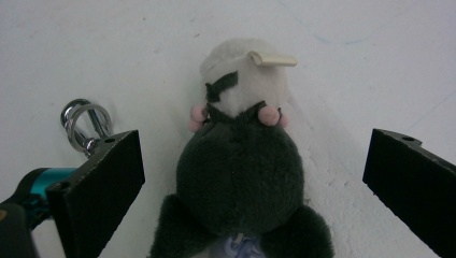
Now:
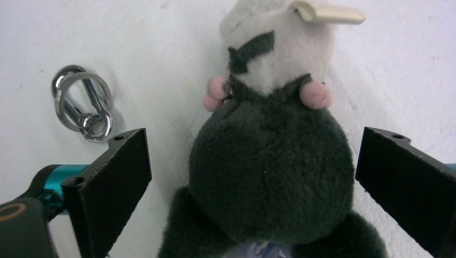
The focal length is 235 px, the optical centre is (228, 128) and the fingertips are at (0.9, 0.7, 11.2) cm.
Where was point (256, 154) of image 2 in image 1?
[226, 159]
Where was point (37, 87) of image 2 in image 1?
[47, 117]
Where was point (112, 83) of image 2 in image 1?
[112, 113]
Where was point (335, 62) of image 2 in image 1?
[294, 93]
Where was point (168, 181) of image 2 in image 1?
[159, 193]
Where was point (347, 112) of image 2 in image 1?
[307, 132]
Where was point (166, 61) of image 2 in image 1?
[157, 95]
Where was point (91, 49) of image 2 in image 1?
[96, 86]
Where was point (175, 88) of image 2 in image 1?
[165, 116]
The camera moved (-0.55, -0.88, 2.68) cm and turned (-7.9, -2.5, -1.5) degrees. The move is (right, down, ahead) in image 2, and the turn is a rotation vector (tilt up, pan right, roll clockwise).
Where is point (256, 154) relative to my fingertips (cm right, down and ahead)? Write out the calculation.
Same point in image 1: (226, 159)
Lens distortion: small
Without the rotation = (226, 159) rotated by (7.9, 2.5, 1.5) degrees = (236, 126)
Parallax in y = 126 - 154 = -28 px
Pixels from centre = 126 - 128 = -2 px
Depth = (focal length * move down - pixels from centre * move ahead) / parallax = (235 * (-0.88) - (-2) * 2.68) / (-28) = (-206.8 - (-5.36)) / (-28) = -201.44 / (-28) = 7.2 cm
Right of the camera = (x - centre x) * depth / focal length = (256 - 228) * 7.2 / 235 = 0.9 cm
Down from the camera = (y - centre y) * depth / focal length = (154 - 128) * 7.2 / 235 = 0.8 cm
Offset = (right, down, depth) - fingertips = (0.9, 0.8, 7.2) - (0.9, 0.7, 11.2) = (0.0, 0.1, -4.0) cm
Is that point where the fingertips would close? maybe
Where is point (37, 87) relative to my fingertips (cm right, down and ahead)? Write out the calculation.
Same point in image 1: (47, 117)
Lens distortion: small
Without the rotation = (47, 117) rotated by (7.9, 2.5, 1.5) degrees = (61, 80)
Parallax in x = 61 - 37 = 24 px
Pixels from centre = 61 - 228 = -167 px
Depth = (focal length * move right - pixels from centre * move ahead) / parallax = (235 * (-0.55) - (-167) * 2.68) / 24 = (-129.25 - (-447.56)) / 24 = 318.31 / 24 = 13.3 cm
Right of the camera ≈ -11.0 cm
Down from the camera ≈ -2.4 cm
Offset = (right, down, depth) - fingertips = (-11.0, -2.4, 13.3) - (0.9, 0.7, 11.2) = (-11.9, -3.1, 2.1) cm
Is that point where the fingertips would close? no
